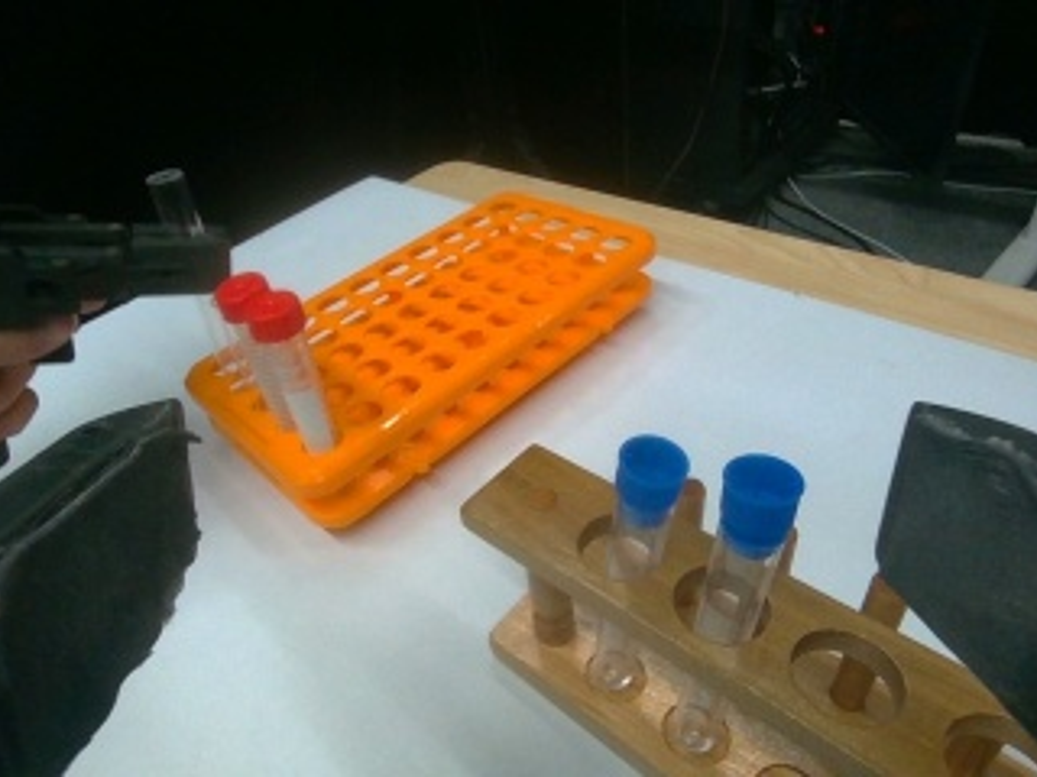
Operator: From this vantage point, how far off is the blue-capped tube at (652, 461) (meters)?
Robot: About 0.165 m
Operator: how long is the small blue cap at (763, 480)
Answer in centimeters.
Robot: About 2.3 cm
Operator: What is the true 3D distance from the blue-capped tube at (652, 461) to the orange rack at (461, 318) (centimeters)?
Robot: About 20.4 cm
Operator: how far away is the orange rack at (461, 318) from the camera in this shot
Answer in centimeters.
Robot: About 35.7 cm
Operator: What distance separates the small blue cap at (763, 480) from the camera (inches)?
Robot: About 5.9 in
